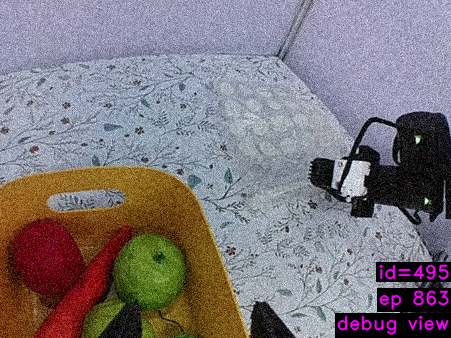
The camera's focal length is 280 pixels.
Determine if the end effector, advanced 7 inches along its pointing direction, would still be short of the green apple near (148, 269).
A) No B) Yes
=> A)
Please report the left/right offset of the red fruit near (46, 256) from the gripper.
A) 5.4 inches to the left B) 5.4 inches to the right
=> A)
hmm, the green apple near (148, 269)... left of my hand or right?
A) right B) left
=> B)
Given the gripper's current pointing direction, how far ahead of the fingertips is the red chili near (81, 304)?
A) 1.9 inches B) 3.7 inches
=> B)
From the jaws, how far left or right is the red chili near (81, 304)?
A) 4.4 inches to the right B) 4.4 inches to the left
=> B)
